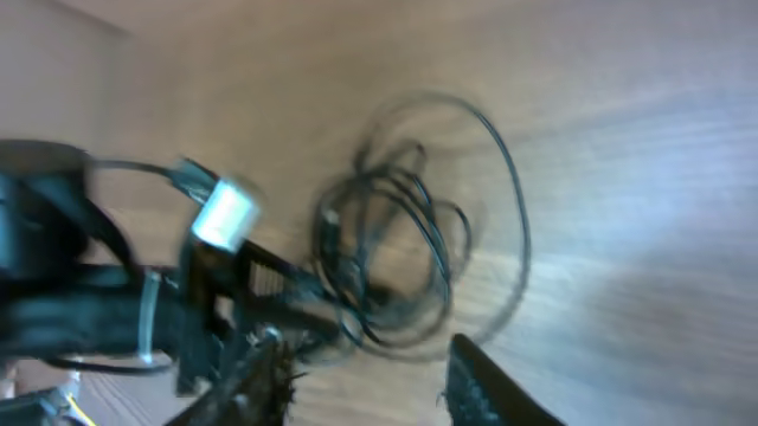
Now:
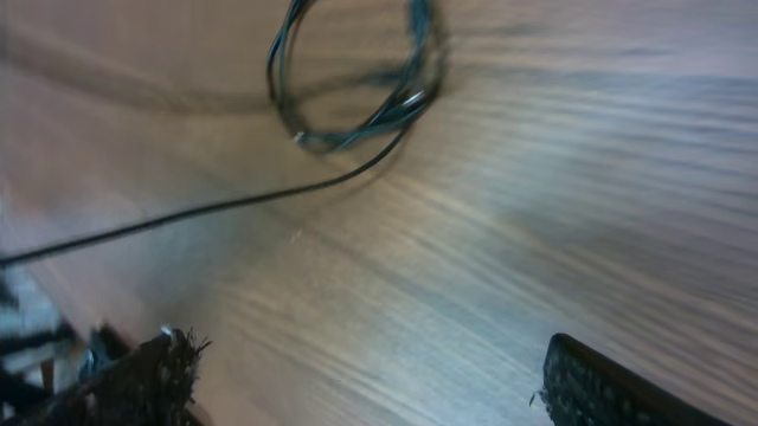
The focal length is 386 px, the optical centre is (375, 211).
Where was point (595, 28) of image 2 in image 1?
[511, 108]
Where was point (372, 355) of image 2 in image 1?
[418, 408]
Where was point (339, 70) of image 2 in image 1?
[347, 179]
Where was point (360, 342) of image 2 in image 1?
[405, 398]
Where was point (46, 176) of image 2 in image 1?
hidden
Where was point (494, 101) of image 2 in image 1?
[460, 171]
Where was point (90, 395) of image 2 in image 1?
on the gripper
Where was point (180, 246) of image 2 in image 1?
hidden
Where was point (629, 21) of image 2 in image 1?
[530, 99]
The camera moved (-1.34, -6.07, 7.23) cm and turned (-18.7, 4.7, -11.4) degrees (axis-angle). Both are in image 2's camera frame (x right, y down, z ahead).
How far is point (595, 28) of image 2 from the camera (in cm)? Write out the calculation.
Match in image 1: (511, 108)
Lens distortion: small
With the camera's turn undone = (511, 108) rotated by (18.7, -4.7, 11.4) degrees = (526, -8)
Parallax in x = 526 - 595 = -69 px
Pixels from centre = 526 - 375 = 151 px
Depth = (focal length · move right - pixels from centre · move ahead) / parallax = (386 · (-1.34) - 151 · 7.23) / (-69) = (-517.24 - 1091.73) / (-69) = -1608.97 / (-69) = 23.3 cm
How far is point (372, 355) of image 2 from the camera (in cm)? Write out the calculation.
Match in image 1: (418, 408)
Lens distortion: small
With the camera's turn undone = (418, 408) rotated by (18.7, -4.7, 11.4) degrees = (359, 269)
Parallax in y = 269 - 355 = -86 px
Pixels from centre = 269 - 211 = 58 px
Depth = (focal length · move down - pixels from centre · move ahead) / parallax = (386 · (-6.07) - 58 · 7.23) / (-86) = (-2343.02 - 419.34) / (-86) = -2762.36 / (-86) = 32.1 cm
